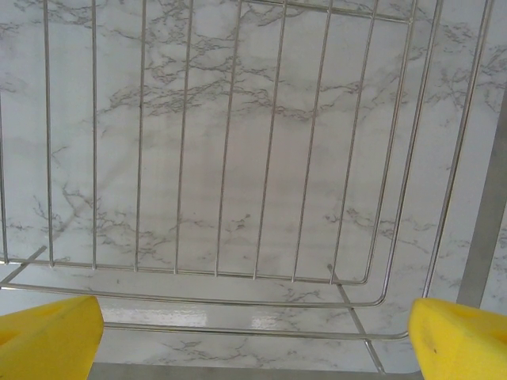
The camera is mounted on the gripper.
> Determine the axial distance between the fingertips and the dish rack at pixel column 225, row 158. Measure in inches. Roughly is fine.
6 in
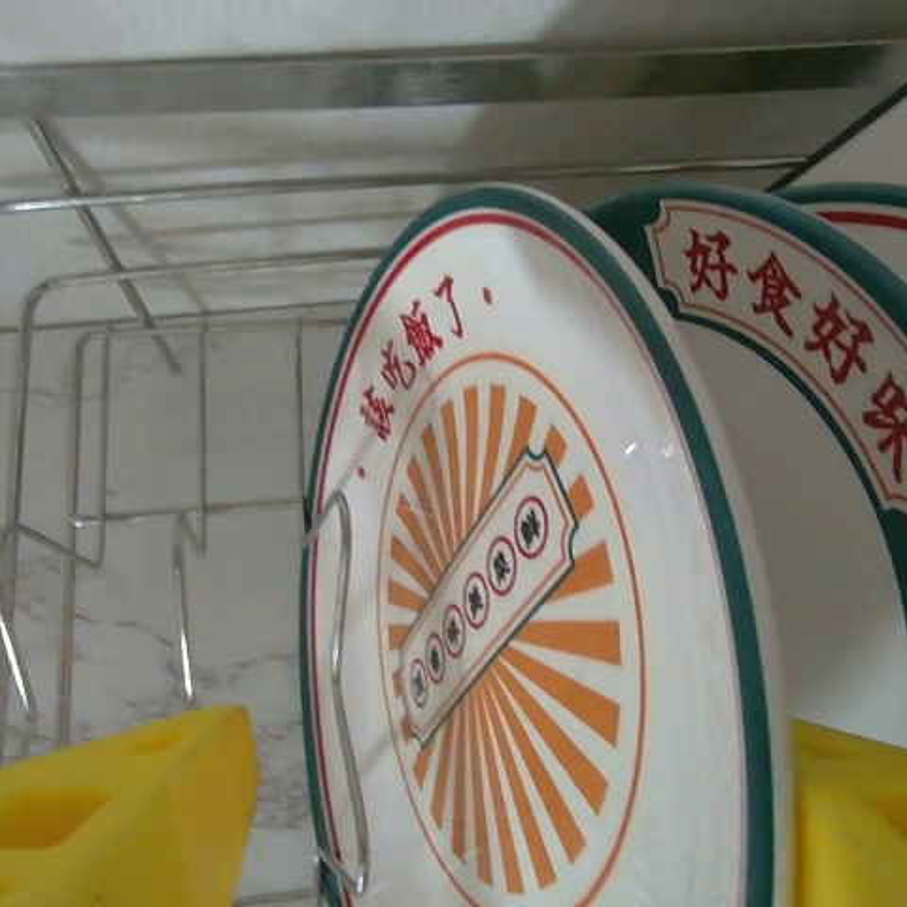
> Determine the axial distance between the fingertips and the dish rack at pixel column 125, row 378. Measure in inches. Roughly is fine.
7 in
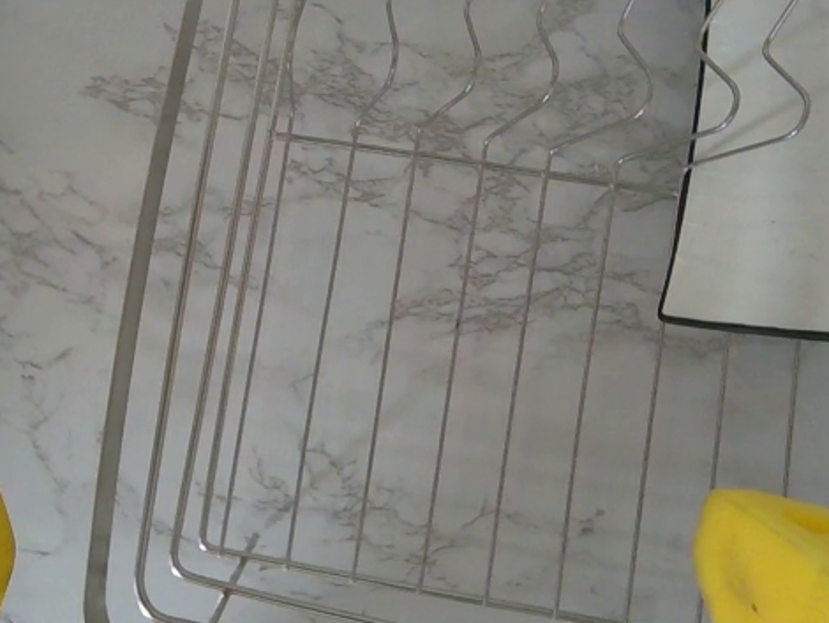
> Determine the axial distance between the fingertips and the dish rack at pixel column 163, row 355. Measure in inches. Roughly is fine.
9 in
